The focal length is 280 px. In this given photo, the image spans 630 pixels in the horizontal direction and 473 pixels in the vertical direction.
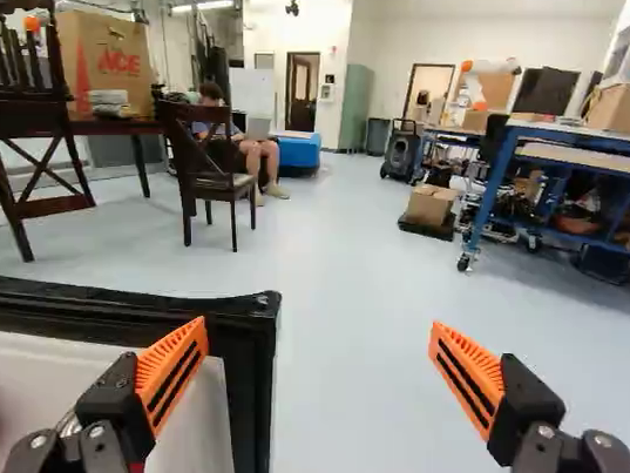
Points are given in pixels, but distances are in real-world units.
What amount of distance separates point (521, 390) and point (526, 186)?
12.064 feet

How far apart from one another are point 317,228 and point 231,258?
0.909m

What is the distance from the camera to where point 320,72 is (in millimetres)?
7099

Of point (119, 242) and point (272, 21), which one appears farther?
point (272, 21)

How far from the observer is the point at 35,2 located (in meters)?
1.544

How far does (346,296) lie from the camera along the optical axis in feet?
5.340

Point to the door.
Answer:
(255, 380)

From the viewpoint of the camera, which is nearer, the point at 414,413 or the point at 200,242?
the point at 414,413

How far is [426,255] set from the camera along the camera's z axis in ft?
7.411

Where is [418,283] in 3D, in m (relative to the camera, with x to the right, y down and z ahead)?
(0.691, 0.317, 1.831)

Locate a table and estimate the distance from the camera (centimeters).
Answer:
(113,126), 196.1 centimeters

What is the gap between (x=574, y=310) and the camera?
5.480ft

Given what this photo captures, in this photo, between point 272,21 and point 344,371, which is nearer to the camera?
point 344,371

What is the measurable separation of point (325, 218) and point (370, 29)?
6.468 metres

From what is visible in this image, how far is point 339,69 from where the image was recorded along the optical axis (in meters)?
6.888

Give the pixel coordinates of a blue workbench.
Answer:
[490, 190]

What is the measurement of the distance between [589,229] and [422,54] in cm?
665.9

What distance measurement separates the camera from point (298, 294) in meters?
1.610

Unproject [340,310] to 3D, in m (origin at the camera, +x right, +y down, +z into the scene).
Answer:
(0.144, 0.410, 1.507)

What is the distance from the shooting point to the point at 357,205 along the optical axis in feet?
11.019
